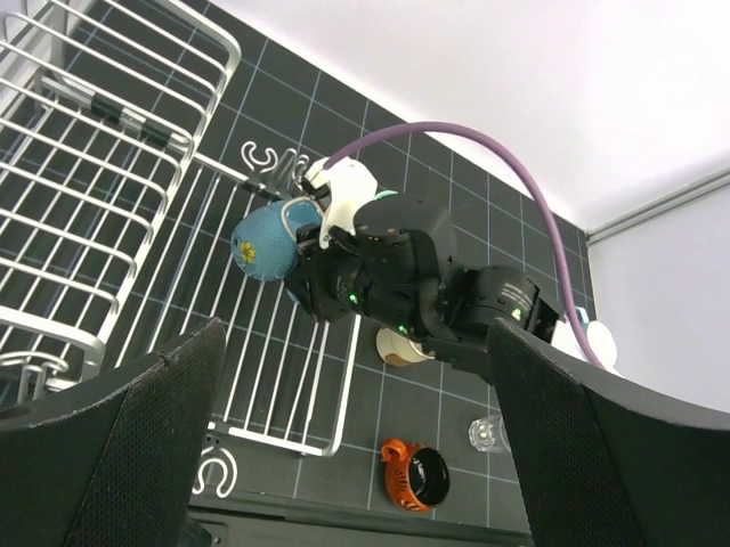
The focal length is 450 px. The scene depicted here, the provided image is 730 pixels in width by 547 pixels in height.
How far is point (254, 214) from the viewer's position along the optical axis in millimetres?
482

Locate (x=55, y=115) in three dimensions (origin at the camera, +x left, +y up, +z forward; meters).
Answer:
(0.368, 0.190, 0.524)

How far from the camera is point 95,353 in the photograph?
0.276m

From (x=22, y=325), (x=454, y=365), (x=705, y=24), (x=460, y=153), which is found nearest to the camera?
(x=22, y=325)

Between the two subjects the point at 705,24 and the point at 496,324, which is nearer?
the point at 496,324

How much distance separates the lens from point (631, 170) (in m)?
0.971

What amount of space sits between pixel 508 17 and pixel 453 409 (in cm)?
63.4

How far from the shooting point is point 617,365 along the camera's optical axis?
101.6 centimetres

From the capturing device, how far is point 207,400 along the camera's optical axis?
13.3cm

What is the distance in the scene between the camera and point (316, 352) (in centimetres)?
60.8

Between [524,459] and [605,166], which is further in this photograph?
[605,166]

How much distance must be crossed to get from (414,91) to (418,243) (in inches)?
24.93

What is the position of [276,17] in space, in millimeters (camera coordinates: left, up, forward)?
(152, 439, 753)

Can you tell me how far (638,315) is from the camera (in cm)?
101.7

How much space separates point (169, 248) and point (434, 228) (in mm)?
375

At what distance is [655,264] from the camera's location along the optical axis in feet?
3.342

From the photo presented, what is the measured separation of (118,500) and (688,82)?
1.005 meters
